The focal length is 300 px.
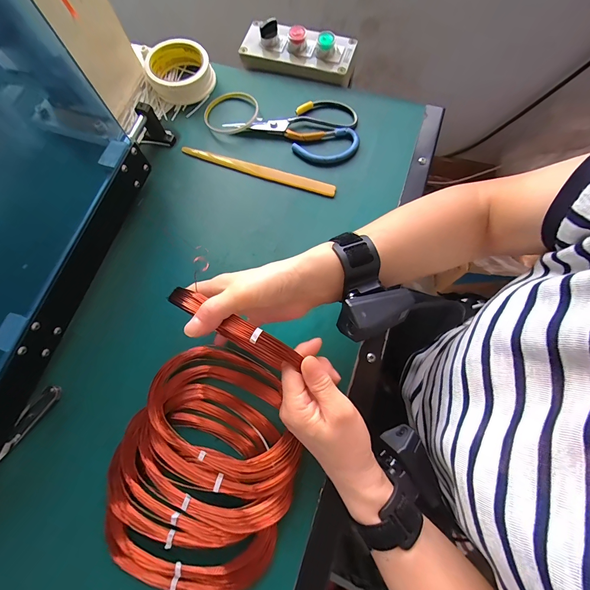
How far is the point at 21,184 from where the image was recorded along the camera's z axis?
1.296 feet

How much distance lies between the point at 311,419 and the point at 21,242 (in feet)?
1.448

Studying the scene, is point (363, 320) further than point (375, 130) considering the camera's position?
No

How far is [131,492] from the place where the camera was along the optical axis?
11.91 inches

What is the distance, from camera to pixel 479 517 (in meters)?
0.208

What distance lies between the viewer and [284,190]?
0.419m

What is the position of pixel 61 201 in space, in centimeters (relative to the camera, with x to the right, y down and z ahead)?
(-32.9, -13.1, 42.7)

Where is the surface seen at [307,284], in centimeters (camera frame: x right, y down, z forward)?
(1.1, -0.9, 25.8)

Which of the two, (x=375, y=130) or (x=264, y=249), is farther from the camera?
(x=375, y=130)

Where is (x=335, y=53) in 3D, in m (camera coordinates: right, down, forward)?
(0.063, -0.370, 0.465)

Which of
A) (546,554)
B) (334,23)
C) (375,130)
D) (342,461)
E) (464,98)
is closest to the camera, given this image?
(546,554)

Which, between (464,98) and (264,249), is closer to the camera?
(264,249)

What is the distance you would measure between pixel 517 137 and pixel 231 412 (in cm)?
128.8

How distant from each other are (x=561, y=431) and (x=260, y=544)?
0.902 ft

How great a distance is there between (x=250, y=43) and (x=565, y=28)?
776 mm

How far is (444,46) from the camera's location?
88.4 cm

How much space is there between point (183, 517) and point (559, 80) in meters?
1.494

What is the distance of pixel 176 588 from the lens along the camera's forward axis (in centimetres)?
28.9

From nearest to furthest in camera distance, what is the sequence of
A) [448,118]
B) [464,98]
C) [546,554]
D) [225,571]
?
[546,554], [225,571], [464,98], [448,118]

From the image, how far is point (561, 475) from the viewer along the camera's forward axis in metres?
0.182

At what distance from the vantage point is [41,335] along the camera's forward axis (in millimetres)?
334

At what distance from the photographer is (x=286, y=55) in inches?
18.82

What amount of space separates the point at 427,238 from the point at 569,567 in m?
0.230
